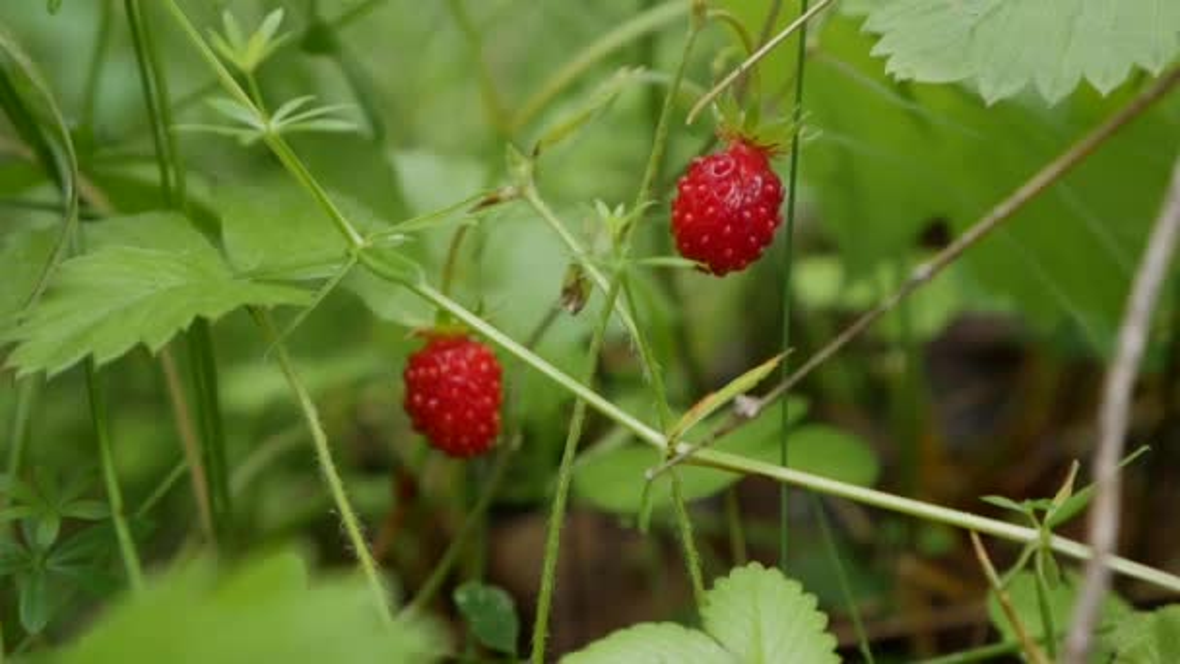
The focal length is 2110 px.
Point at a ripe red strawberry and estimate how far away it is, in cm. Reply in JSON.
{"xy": [726, 208], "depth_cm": 21.5}
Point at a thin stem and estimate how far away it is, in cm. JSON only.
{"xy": [330, 468], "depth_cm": 21.2}
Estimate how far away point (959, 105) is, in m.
0.28
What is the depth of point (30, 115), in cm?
24.9
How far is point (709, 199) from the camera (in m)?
0.21
